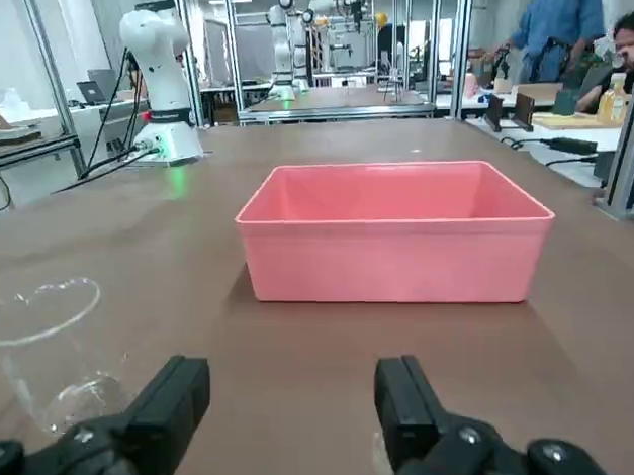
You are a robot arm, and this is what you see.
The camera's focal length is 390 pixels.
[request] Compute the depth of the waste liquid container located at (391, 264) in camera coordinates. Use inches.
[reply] About 16.0 inches from the camera.
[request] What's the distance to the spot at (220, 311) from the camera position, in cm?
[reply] 43.4 centimetres, roughly.
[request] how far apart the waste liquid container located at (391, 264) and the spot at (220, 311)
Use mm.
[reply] It's about 194 millimetres.
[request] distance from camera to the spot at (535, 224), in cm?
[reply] About 37.0 centimetres from the camera.
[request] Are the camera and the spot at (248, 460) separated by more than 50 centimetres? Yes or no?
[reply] No.
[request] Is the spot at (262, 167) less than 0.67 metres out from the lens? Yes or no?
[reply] No.
